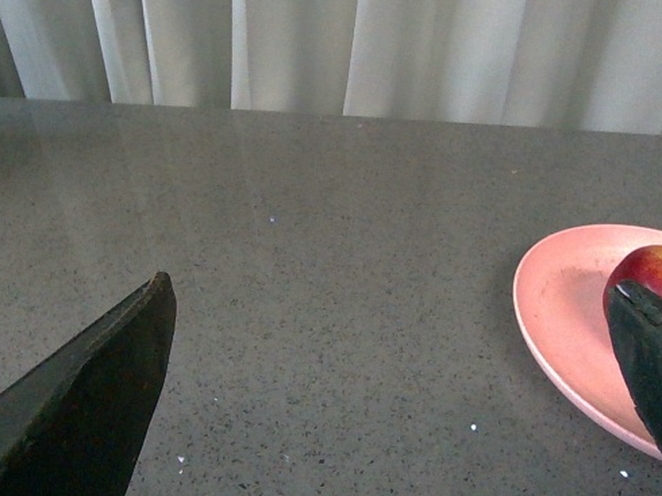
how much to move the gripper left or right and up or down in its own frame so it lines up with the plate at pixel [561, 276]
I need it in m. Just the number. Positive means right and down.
0.181, 0.226

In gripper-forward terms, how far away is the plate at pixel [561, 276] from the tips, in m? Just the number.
0.275

